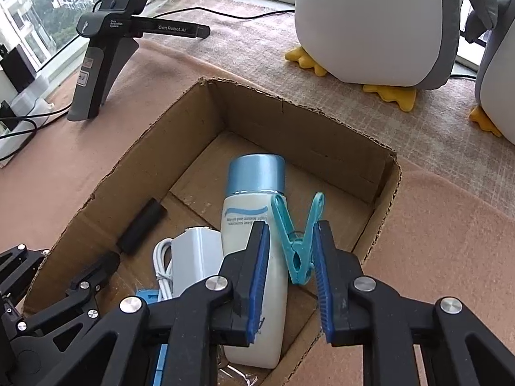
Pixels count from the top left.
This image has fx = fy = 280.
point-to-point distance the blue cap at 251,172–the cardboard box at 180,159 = 0.079 metres
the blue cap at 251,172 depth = 0.190 metres
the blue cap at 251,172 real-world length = 0.040 metres
